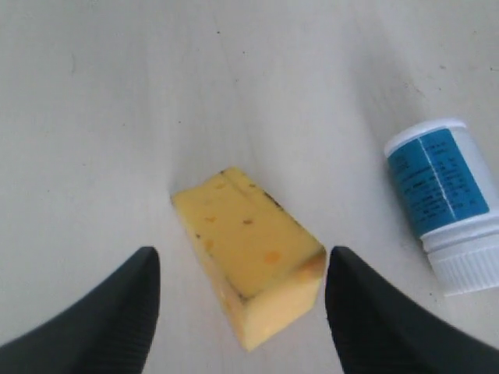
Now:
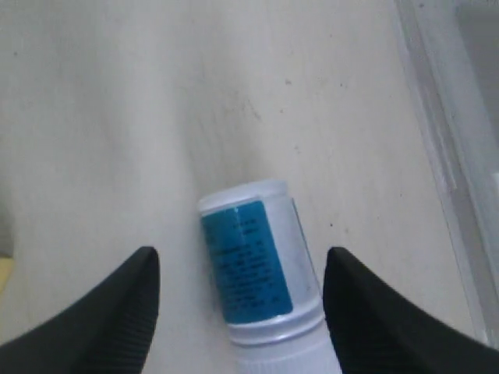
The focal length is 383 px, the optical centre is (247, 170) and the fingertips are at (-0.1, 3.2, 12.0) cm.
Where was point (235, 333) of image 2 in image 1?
[433, 239]
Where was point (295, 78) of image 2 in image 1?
[448, 64]
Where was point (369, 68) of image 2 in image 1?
out of view
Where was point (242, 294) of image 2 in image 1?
[440, 202]
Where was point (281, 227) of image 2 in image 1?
[468, 149]
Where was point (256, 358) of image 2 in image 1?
[456, 252]
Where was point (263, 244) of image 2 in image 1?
[455, 161]
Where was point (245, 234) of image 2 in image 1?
[437, 153]
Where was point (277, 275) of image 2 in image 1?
[470, 183]
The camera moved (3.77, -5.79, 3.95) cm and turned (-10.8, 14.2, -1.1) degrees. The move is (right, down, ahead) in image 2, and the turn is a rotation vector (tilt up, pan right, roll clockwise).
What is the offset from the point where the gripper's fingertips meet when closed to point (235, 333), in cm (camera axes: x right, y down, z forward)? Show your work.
In image 1: (433, 239)
Lens distortion: small
Without the rotation = (433, 239) rotated by (10.8, -14.2, 1.1) degrees = (324, 166)
Parallax in y = 166 − 333 = -167 px
Pixels from centre = 166 − 170 = -4 px
Depth = (focal length × move down − pixels from centre × move ahead) / parallax = (383 × (-5.79) − (-4) × 3.95) / (-167) = (-2217.57 − (-15.8)) / (-167) = -2201.77 / (-167) = 13.2 cm
Right of the camera = (x − centre x) × depth / focal length = (235 − 247) × 13.2 / 383 = -0.4 cm
Down from the camera = (y − centre y) × depth / focal length = (333 − 170) × 13.2 / 383 = 5.6 cm
From the fingertips = (right, down, depth) − fingertips = (-0.4, 5.6, 13.2) − (-0.1, 3.2, 12.0) = (-0.3, 2.4, 1.2) cm
Between the fingers? no
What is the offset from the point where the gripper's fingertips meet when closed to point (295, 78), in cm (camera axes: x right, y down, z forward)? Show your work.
In image 1: (448, 64)
Lens distortion: small
Without the rotation = (448, 64) rotated by (10.8, -14.2, 1.1) degrees = (350, -2)
Parallax in y = -2 − 78 = -80 px
Pixels from centre = -2 − 170 = -172 px
Depth = (focal length × move down − pixels from centre × move ahead) / parallax = (383 × (-5.79) − (-172) × 3.95) / (-80) = (-2217.57 − (-679.4)) / (-80) = -1538.17 / (-80) = 19.2 cm
Right of the camera = (x − centre x) × depth / focal length = (295 − 247) × 19.2 / 383 = 2.4 cm
Down from the camera = (y − centre y) × depth / focal length = (78 − 170) × 19.2 / 383 = -4.6 cm
From the fingertips = (right, down, depth) − fingertips = (2.4, -4.6, 19.2) − (-0.1, 3.2, 12.0) = (2.5, -7.8, 7.2) cm
Between the fingers? no
